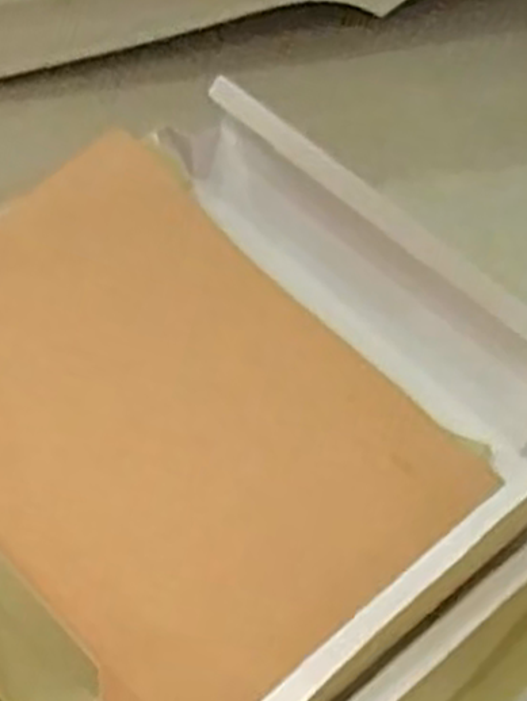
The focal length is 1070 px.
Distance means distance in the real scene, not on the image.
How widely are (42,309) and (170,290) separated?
0.208 ft

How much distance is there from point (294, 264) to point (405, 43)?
264mm

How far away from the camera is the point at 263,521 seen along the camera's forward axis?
0.48m

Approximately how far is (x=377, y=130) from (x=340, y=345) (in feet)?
0.73

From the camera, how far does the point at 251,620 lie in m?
0.45

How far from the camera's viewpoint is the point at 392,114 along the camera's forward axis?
71.4cm

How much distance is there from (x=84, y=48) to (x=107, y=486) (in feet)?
1.20

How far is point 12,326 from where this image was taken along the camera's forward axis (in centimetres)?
53.5

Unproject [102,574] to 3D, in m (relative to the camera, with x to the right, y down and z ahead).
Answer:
(-0.070, 0.098, 0.460)

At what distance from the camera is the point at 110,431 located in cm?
50.7

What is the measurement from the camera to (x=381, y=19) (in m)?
0.76

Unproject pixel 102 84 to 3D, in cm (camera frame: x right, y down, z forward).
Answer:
(-10.9, -18.0, 76.0)

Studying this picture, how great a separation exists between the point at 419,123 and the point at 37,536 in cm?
38.8

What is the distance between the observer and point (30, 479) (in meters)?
0.49

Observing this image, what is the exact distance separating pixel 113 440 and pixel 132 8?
33.1cm

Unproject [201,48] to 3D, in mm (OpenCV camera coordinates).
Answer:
(-41, -202, 749)

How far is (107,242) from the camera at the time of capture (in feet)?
1.87

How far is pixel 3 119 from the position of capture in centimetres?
75.1
